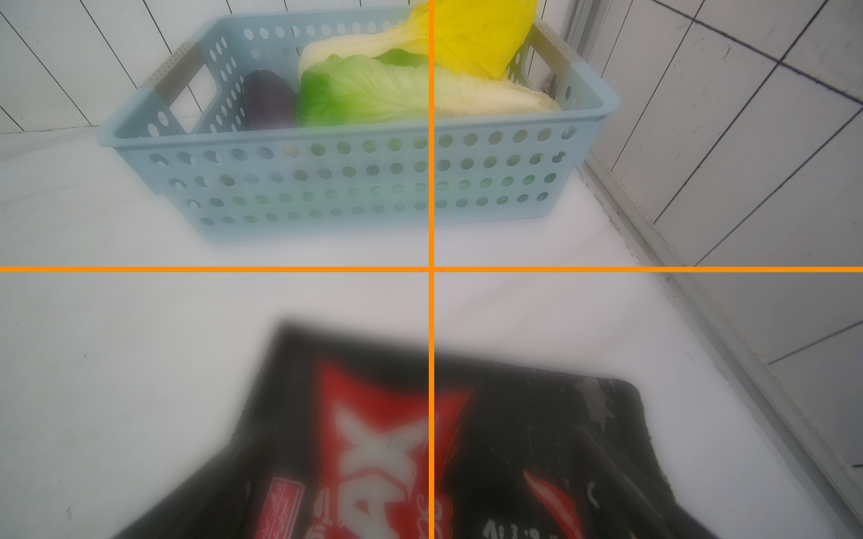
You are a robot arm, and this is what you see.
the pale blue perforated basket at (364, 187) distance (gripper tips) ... 14.8 cm.
